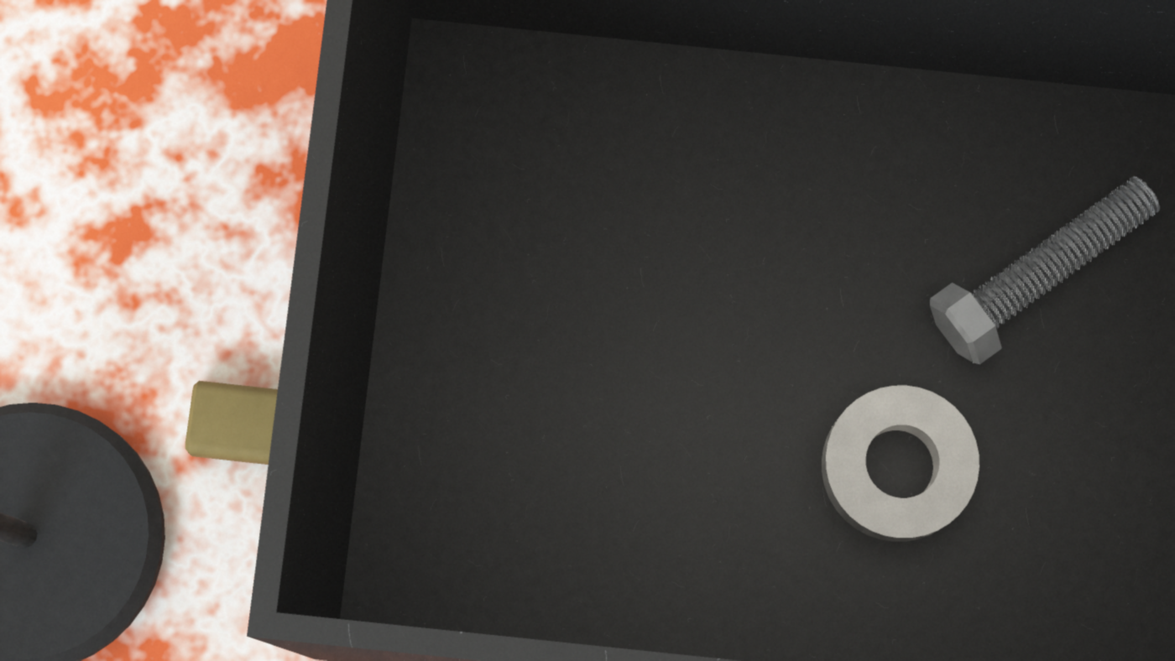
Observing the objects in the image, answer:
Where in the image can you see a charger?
(231,422)

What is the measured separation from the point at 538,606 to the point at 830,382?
162 millimetres

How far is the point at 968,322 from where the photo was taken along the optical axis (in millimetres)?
1045

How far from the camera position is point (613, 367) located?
3.520 ft

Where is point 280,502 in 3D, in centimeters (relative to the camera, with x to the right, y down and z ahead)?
(-10.7, 6.0, 84.5)

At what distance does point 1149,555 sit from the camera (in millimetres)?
1060

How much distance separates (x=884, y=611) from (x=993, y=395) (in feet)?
0.352

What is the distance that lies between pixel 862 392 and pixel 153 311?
1.039ft

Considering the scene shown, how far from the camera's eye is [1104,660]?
3.452 ft

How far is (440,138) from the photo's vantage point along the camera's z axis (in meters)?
1.090

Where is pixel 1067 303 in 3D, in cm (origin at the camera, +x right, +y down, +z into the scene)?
(21.3, -1.2, 107.9)

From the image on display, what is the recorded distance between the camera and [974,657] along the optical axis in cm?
105.2

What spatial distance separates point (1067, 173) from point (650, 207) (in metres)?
0.188

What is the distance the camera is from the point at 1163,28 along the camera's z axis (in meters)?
1.003

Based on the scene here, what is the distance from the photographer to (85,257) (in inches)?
42.66
